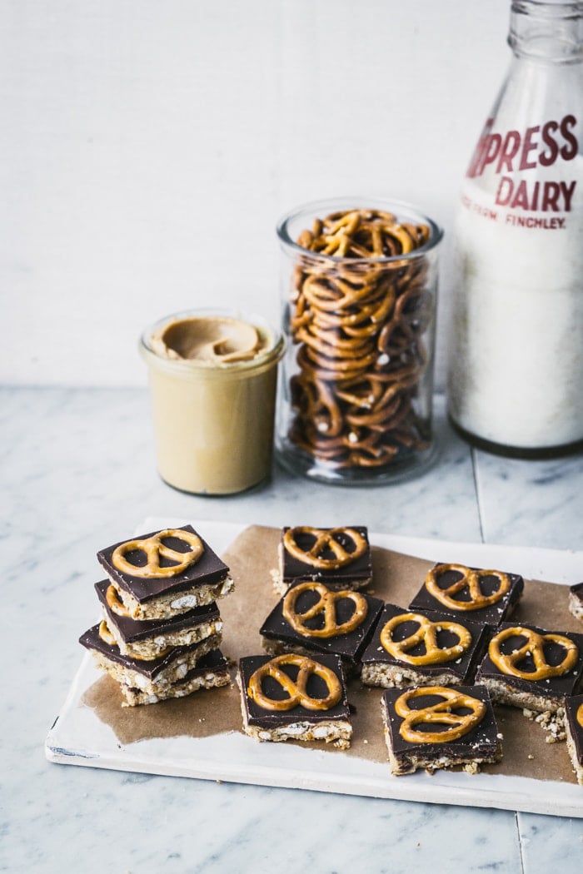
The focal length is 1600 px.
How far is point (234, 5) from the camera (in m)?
0.844
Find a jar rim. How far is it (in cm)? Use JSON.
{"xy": [357, 204], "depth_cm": 87.7}
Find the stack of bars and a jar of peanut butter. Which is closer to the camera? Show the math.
Stack of bars: pixel (160, 616), depth ≈ 71.5 cm
Jar of peanut butter: pixel (213, 399), depth ≈ 82.7 cm
Compare the depths: 71.5 < 82.7
Answer: stack of bars
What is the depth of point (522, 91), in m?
0.809
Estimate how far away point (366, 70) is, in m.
0.857
